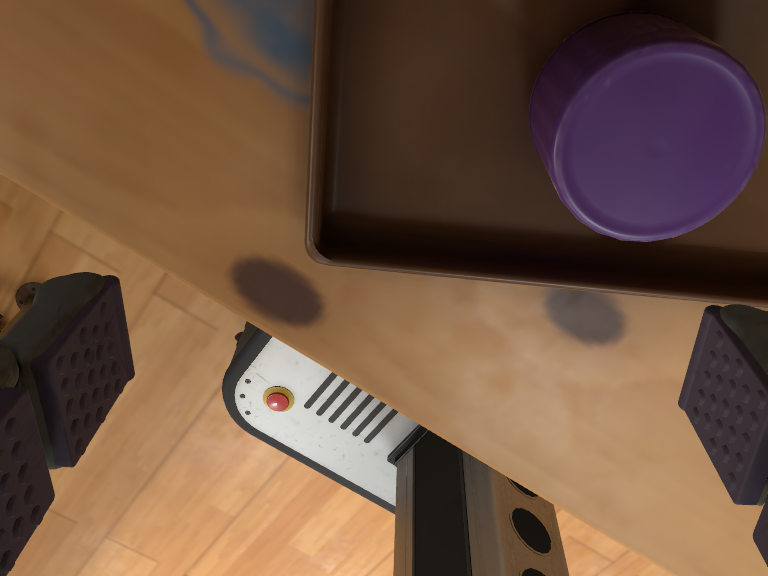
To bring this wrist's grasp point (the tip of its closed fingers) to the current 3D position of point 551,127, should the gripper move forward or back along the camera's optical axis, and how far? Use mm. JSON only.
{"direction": "forward", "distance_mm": 58}

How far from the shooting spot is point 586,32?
0.697ft

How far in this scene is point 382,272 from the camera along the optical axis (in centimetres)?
26.7

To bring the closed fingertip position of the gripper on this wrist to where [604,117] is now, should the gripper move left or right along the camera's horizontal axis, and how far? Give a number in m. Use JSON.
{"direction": "right", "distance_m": 0.054}

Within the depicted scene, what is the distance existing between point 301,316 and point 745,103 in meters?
0.163

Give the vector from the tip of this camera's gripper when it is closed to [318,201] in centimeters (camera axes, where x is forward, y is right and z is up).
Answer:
(9.4, -2.5, 3.7)

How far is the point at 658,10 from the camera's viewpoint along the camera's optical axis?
21.6cm

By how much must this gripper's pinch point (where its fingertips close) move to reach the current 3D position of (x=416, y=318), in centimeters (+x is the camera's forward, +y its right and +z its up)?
(13.6, 0.8, -0.2)

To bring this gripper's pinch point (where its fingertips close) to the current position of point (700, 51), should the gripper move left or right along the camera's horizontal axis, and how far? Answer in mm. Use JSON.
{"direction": "right", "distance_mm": 75}

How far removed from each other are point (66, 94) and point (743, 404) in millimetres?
218

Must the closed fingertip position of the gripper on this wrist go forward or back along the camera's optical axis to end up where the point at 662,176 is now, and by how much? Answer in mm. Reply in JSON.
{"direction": "forward", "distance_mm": 60}

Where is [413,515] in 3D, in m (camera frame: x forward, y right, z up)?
(0.981, 0.040, -0.305)

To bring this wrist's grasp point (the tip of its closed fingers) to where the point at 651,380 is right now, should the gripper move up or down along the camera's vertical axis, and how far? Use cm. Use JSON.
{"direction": "down", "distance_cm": 2.7}

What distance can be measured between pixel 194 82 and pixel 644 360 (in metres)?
0.192

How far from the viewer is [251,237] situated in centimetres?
26.2

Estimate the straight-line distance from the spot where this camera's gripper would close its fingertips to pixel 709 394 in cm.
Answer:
5.5

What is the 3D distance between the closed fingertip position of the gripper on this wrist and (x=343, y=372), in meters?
0.153

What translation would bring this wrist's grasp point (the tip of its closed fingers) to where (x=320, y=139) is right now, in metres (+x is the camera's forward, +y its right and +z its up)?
(0.084, -0.024, 0.055)

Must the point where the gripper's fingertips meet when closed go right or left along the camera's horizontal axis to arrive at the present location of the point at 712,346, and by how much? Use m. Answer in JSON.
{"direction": "right", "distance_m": 0.054}

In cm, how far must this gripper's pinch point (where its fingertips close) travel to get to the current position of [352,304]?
13.5
